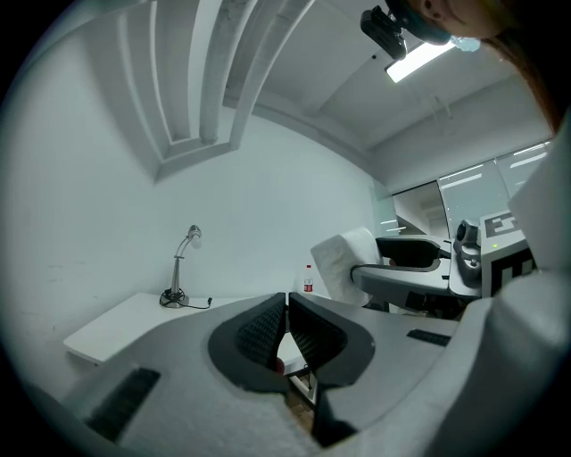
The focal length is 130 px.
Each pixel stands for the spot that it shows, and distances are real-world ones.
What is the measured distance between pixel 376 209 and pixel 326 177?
1121 mm

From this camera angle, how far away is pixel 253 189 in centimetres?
99.3

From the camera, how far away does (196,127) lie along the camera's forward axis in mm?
841

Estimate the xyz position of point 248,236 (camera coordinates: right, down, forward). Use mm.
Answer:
(-263, 55, 915)

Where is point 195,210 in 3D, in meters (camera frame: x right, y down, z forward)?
(-0.590, -0.118, 0.780)

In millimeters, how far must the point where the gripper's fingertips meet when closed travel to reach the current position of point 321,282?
1187

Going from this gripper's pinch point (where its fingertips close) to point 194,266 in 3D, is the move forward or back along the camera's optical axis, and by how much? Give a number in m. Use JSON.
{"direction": "forward", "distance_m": 0.610}

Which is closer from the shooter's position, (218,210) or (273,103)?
(218,210)

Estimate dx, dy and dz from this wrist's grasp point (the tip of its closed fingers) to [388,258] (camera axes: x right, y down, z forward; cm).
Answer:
(14.2, -0.9, 5.9)

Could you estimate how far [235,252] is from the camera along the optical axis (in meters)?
0.857

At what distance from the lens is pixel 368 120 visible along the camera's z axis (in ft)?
6.580

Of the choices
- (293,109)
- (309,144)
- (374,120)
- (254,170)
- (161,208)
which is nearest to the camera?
(161,208)

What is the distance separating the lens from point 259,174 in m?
1.037

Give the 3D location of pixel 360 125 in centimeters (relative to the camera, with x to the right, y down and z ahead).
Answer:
(150.1, -207.9, 212.9)

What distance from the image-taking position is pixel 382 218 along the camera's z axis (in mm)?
1954

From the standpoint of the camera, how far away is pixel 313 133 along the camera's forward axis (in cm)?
173.2

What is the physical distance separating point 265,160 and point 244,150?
0.193 metres

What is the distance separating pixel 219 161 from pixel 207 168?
0.108 metres

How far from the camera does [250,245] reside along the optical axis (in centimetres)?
91.0

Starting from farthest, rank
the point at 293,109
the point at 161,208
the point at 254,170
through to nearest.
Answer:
the point at 293,109 > the point at 254,170 > the point at 161,208

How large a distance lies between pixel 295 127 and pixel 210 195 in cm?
151.7

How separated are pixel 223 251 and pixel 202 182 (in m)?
0.499

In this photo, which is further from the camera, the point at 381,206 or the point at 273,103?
the point at 381,206

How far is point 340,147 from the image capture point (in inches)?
78.71

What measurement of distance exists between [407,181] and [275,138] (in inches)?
105.27

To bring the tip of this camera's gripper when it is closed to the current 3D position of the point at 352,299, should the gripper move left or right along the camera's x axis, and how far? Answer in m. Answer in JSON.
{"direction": "right", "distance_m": 0.066}

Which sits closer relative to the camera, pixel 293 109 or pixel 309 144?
pixel 309 144
